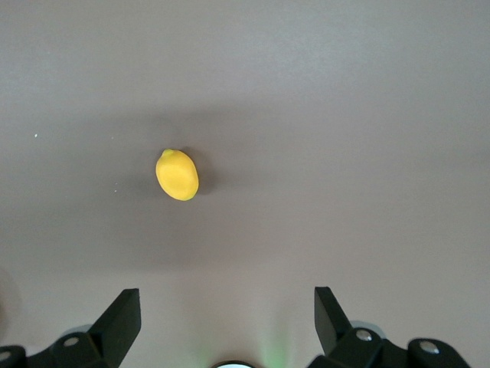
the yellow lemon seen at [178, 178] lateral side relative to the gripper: left
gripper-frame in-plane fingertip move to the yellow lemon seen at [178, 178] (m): 0.097 to the left; 0.034 up
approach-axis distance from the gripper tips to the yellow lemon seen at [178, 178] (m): 0.322
